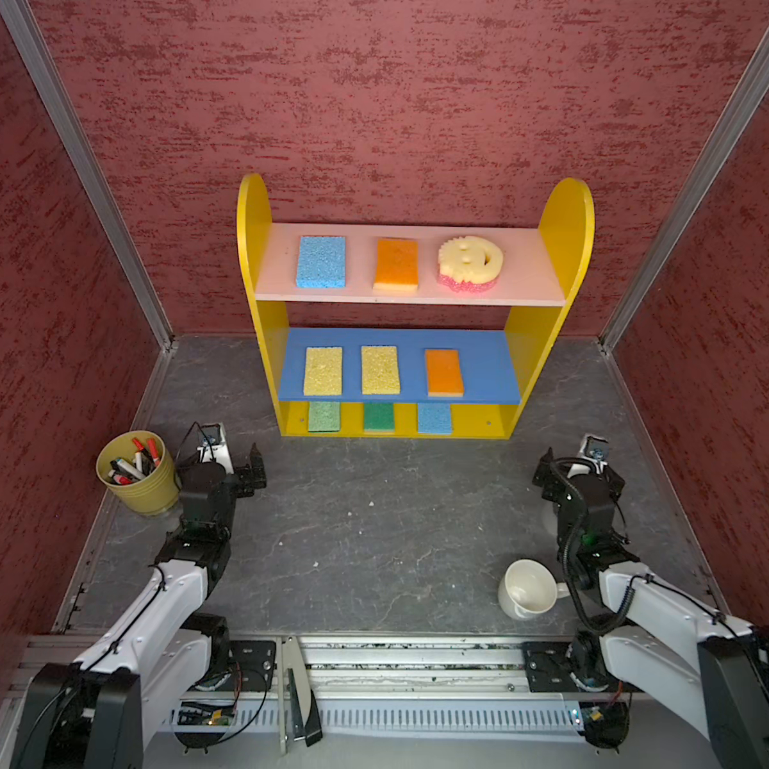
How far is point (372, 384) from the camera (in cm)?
93.4
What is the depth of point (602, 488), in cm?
66.8
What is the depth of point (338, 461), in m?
1.00
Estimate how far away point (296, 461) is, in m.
1.00
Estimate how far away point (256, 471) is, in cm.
79.8
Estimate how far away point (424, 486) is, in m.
0.96
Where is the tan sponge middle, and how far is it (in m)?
(444, 368), 0.970 m
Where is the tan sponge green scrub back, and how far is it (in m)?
(379, 416), 1.044 m
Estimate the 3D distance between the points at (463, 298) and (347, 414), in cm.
42.8
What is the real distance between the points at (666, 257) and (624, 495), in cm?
59.6
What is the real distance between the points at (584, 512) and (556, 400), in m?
0.50
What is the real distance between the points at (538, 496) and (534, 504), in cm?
2.5
